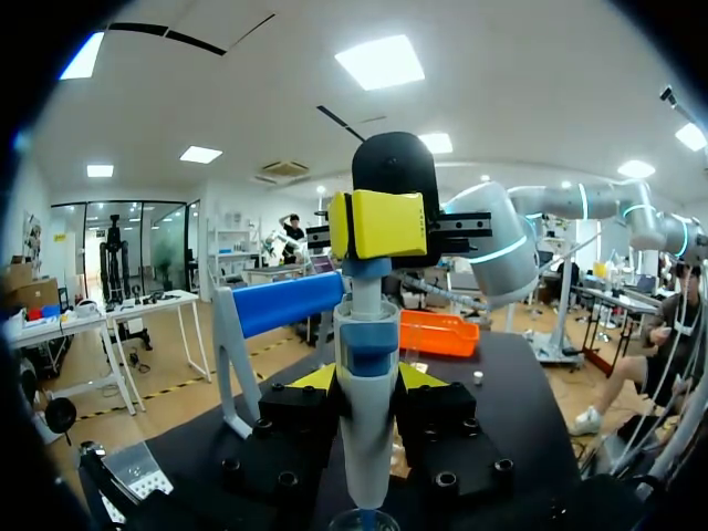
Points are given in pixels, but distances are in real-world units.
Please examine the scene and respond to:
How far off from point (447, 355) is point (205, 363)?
181.8cm

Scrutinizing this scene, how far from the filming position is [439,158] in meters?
3.498

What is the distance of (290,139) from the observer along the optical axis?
2791 millimetres

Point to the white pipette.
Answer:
[365,419]

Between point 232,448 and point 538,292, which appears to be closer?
point 232,448

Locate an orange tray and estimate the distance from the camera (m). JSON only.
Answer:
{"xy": [437, 331], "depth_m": 0.667}

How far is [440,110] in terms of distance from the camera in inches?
80.20

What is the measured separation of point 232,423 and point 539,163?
4.627 metres

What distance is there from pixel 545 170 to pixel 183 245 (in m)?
7.854

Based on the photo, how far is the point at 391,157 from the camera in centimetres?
16.3

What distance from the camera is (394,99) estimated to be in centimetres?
191.6

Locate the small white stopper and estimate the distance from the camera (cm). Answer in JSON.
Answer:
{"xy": [479, 377], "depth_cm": 49.4}

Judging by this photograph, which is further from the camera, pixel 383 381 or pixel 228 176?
pixel 228 176

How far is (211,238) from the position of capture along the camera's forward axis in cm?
399.8

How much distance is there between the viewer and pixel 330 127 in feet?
8.365

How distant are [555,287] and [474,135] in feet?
11.266

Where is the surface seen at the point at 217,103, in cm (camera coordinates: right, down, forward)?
(-154.8, -181.3, 156.7)

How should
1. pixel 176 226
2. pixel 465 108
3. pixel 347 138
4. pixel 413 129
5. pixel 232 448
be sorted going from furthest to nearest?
pixel 176 226
pixel 347 138
pixel 413 129
pixel 465 108
pixel 232 448

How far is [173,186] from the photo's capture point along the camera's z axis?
3693mm

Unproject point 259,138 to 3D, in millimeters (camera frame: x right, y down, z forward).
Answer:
(-1484, -1931, 2624)

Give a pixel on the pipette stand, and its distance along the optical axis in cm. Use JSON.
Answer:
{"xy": [235, 365], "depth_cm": 25.5}
